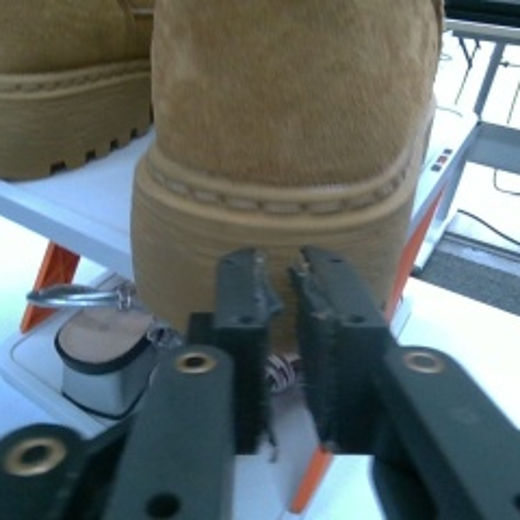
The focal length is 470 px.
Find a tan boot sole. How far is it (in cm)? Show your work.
Location: (14, 126)
Edges: (33, 177), (35, 75)
Size in the image = sqrt((35 - 33)**2 + (177 - 75)**2) = 102 px
Physical size ~ 4.5 cm
Depth = focal length * physical size / size in the image = 470 * 4.5 / 102 = 20.7 cm
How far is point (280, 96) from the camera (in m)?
0.123
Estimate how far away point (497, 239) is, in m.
1.665
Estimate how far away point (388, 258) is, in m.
0.137
